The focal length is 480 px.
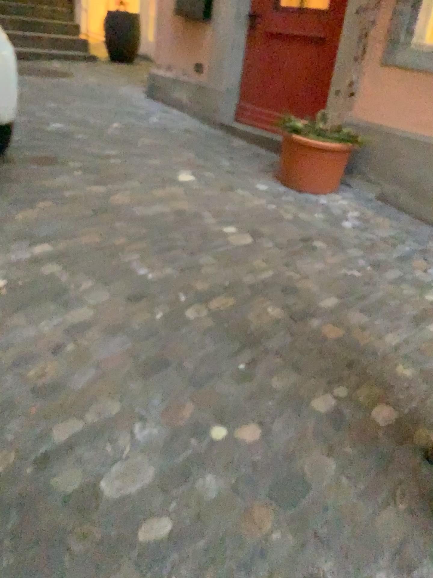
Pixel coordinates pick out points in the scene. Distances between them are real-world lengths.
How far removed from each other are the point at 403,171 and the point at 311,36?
1.37 meters

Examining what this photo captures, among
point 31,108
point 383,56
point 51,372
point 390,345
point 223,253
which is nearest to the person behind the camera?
point 51,372

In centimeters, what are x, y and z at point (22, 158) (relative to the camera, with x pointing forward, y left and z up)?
(310, 123, 80)

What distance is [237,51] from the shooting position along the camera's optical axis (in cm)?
423

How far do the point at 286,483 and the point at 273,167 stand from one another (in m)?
2.78

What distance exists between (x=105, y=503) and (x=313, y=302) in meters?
1.27

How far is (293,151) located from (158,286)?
1679 mm

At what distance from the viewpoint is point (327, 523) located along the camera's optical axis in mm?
1261

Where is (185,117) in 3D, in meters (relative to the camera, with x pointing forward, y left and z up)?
(4.66, 0.30, 1.59)

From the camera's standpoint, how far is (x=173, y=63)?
468cm

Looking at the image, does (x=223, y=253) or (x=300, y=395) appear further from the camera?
(x=223, y=253)

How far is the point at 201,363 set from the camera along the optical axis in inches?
67.3

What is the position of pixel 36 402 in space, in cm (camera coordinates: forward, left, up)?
(146, 54, -36)

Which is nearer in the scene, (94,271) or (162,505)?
(162,505)

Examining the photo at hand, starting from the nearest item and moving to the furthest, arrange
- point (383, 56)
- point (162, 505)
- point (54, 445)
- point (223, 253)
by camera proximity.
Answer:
1. point (162, 505)
2. point (54, 445)
3. point (223, 253)
4. point (383, 56)

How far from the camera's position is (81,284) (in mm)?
2012

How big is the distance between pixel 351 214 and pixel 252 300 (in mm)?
1392

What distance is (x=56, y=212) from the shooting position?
2.53m

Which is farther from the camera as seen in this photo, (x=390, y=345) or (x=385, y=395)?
(x=390, y=345)

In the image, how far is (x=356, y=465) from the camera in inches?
56.5

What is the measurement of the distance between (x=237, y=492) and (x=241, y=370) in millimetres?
487

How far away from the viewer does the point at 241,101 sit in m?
4.41

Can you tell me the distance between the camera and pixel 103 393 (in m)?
1.53
